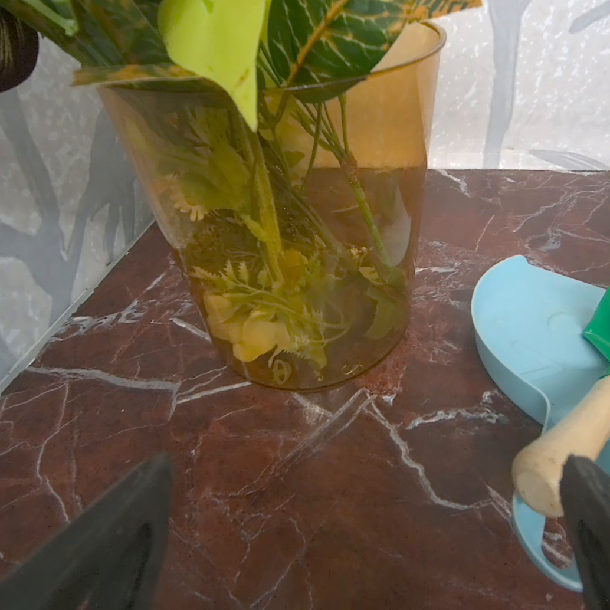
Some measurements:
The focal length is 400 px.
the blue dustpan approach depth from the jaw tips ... 17 centimeters
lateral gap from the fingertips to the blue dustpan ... right 12 centimeters
